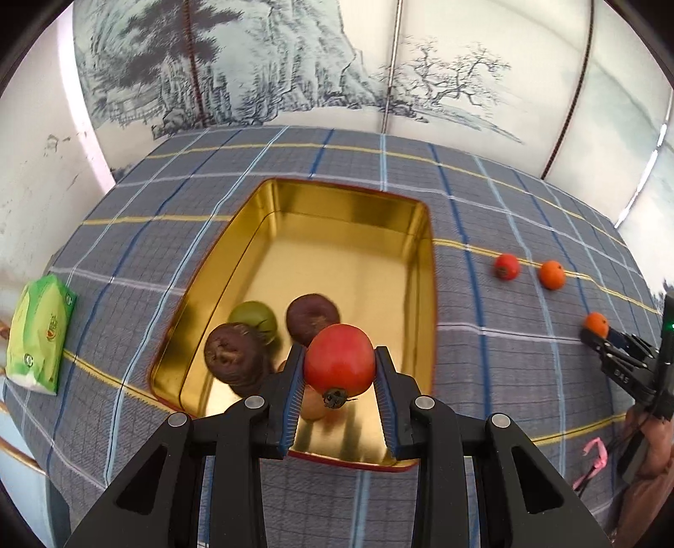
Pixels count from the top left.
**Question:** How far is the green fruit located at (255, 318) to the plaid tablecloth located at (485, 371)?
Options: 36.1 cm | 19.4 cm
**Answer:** 19.4 cm

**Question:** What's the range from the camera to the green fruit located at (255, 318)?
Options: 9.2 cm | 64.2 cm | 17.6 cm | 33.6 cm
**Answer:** 17.6 cm

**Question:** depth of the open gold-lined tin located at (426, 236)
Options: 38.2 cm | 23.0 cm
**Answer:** 23.0 cm

